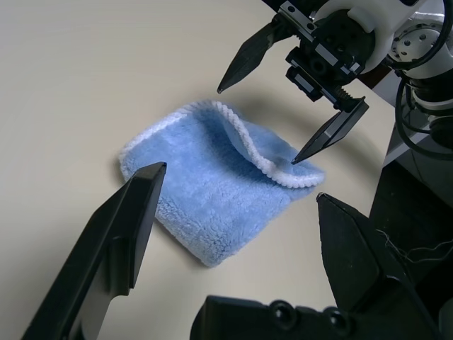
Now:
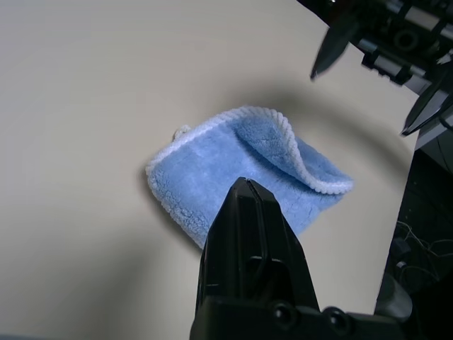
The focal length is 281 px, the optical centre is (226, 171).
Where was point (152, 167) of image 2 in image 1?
[124, 155]
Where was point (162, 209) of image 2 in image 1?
hidden
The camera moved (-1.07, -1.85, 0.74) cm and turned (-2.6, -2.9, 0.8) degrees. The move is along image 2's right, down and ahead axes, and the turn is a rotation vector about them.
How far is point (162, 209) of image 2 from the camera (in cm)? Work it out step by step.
In image 1: hidden, so can't triangulate
Estimated depth ≈ 22.8 cm
